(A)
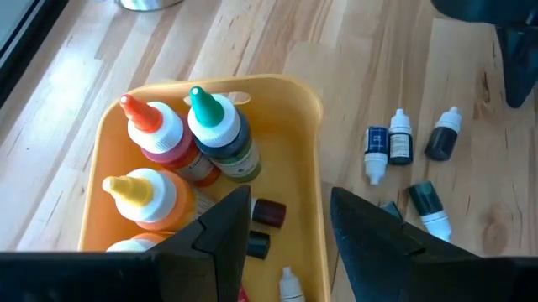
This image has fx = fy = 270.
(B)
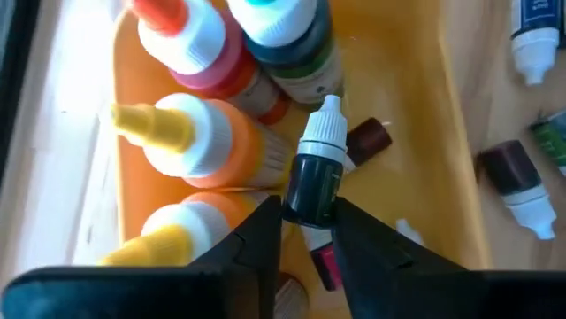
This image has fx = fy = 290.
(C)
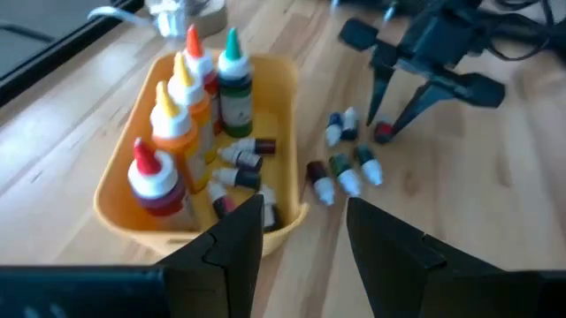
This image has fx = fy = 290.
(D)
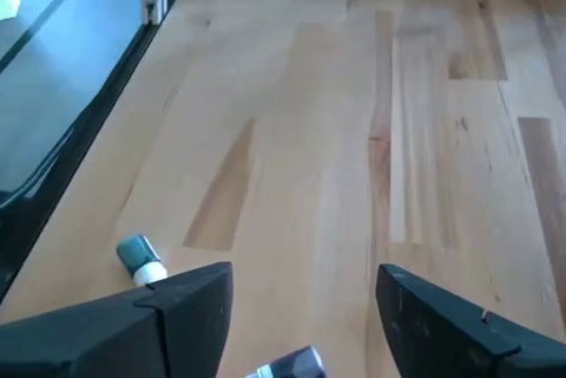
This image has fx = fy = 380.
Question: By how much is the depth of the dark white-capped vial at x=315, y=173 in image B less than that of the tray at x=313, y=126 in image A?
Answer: 9.2 cm

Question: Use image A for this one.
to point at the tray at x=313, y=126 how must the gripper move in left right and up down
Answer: Right: 1.8 cm; up: 1.0 cm

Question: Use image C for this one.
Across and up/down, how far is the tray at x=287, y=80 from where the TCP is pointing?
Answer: Left: 0.8 cm; up: 3.3 cm

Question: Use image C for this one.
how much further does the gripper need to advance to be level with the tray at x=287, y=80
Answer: 22.4 cm

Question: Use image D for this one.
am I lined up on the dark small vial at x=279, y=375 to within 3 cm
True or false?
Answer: False

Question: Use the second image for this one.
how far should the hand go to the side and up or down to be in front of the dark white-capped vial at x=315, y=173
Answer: Right: 0.0 cm; up: 2.0 cm

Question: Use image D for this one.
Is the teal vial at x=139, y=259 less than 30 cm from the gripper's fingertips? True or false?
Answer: True

